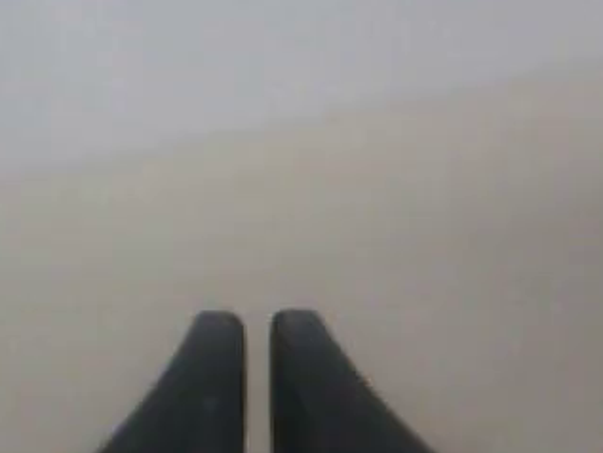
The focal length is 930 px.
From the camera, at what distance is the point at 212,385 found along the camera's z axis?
0.308ft

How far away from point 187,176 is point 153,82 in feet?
0.20

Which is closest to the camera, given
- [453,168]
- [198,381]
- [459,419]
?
[198,381]

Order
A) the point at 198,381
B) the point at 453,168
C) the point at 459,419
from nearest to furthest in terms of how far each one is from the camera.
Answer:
the point at 198,381 → the point at 459,419 → the point at 453,168

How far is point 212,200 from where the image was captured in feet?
1.77

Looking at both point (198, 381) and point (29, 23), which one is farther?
point (29, 23)

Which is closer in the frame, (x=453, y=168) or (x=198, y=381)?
(x=198, y=381)

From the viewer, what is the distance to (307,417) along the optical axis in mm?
87

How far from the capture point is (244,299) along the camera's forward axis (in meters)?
0.45

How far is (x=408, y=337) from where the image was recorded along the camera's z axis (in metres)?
0.41

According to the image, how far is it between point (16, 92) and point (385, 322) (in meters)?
0.28

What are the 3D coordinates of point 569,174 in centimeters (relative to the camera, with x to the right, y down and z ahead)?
(14.0, -2.8, 49.7)

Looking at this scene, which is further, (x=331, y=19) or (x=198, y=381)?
(x=331, y=19)

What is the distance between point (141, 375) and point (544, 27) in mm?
310

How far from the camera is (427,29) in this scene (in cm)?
54.6

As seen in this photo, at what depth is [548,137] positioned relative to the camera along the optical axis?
0.53m

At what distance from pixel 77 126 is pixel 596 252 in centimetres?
31.5

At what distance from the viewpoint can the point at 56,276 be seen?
0.50 m

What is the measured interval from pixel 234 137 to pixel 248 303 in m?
0.16

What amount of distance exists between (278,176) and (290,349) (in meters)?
0.45

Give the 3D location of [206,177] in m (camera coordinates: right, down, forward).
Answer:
(-0.058, -0.030, 0.567)

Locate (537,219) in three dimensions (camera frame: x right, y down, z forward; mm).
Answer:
(115, -4, 467)

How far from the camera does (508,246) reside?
451mm
